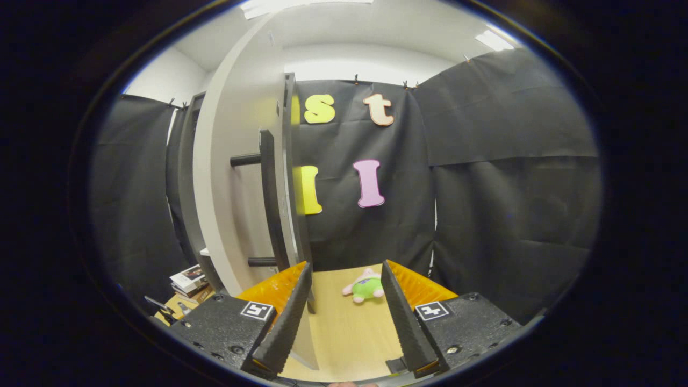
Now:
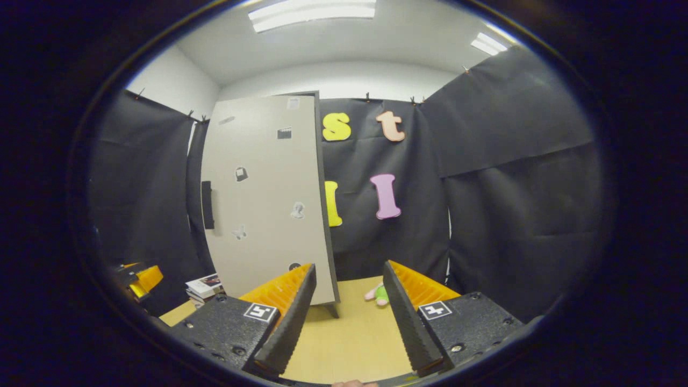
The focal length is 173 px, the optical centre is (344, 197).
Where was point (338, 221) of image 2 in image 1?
[318, 209]
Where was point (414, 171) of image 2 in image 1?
[401, 158]
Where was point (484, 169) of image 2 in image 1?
[476, 161]
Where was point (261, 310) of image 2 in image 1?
on the gripper
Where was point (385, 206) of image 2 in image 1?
[367, 194]
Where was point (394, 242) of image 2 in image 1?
[376, 232]
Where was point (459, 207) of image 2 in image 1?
[446, 199]
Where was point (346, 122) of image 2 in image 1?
[330, 104]
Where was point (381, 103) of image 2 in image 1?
[370, 85]
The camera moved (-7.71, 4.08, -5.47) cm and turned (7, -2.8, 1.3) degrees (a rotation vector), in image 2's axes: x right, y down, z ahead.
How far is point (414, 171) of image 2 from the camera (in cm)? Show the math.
Same point in image 1: (401, 158)
Lens distortion: too large to triangulate
Depth ~ 130.1 cm
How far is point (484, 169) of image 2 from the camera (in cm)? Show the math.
Same point in image 1: (476, 161)
Lens distortion: too large to triangulate
Depth ~ 85.2 cm
